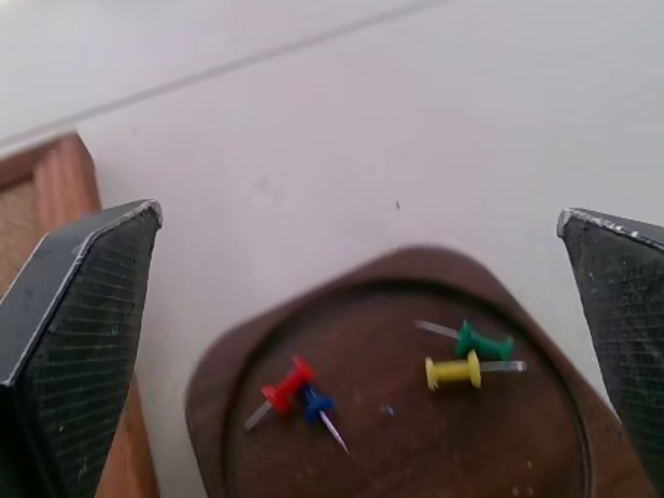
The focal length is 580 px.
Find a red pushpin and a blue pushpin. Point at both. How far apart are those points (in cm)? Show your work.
Red pushpin: pixel (280, 394), depth: about 15.0 cm
Blue pushpin: pixel (318, 402), depth: about 14.6 cm
Gap across the image: about 1.0 cm
Depth gap = 15.0 - 14.6 = 0.4 cm
Total distance = sqrt(gap across the image^2 + depth gap^2) = sqrt(1.0^2 + 0.4^2) = 1.1 cm
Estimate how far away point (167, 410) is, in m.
0.160
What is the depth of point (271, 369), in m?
0.156
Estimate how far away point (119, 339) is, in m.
0.080
